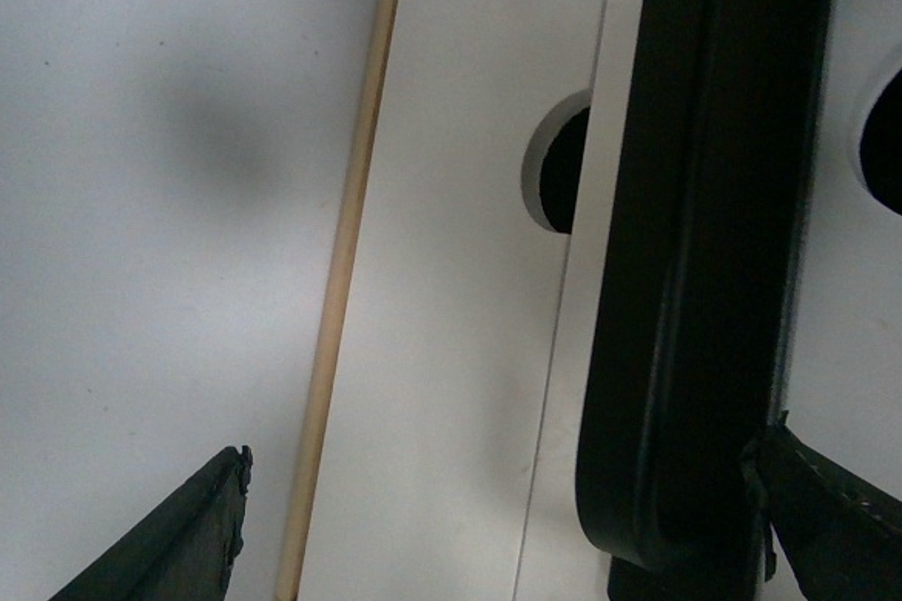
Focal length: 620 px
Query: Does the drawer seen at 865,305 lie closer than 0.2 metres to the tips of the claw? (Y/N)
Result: Y.
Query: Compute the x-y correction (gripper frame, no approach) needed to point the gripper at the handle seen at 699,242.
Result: Right 0.038 metres, up 0.029 metres.
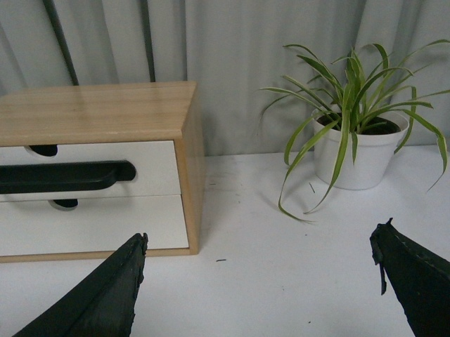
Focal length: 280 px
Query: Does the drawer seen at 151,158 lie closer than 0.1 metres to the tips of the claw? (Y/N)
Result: N.
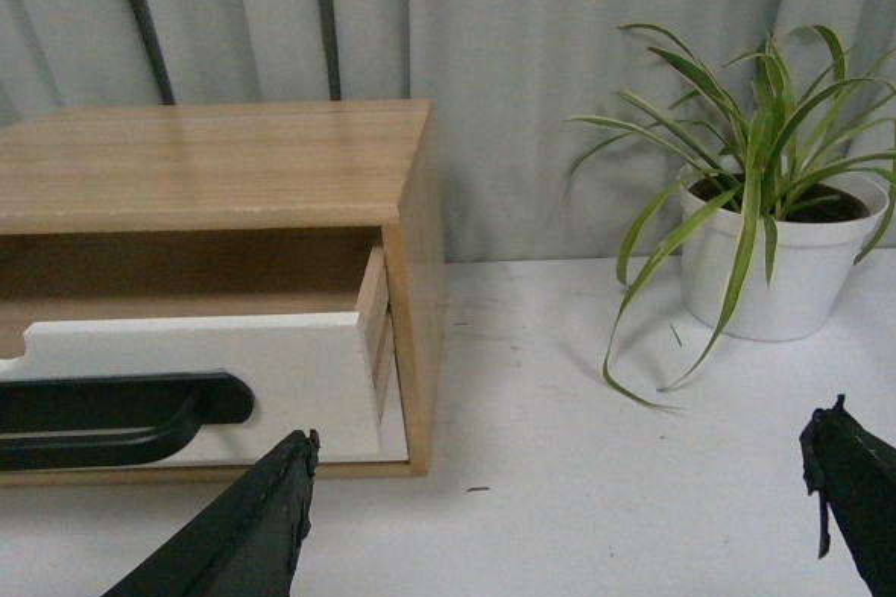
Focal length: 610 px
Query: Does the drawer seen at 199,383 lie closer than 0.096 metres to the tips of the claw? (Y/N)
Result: N.
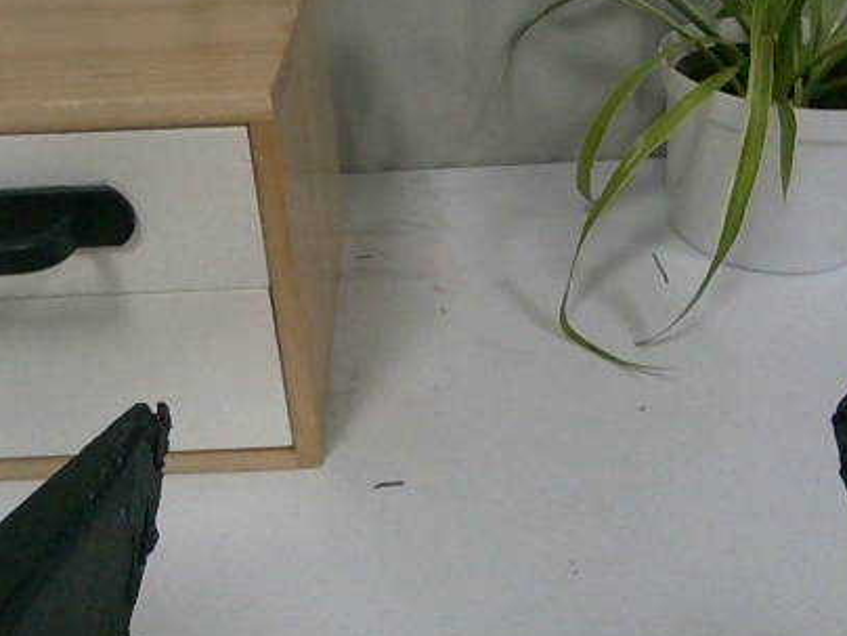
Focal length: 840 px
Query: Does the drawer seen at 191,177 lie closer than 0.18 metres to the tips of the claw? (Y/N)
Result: N.
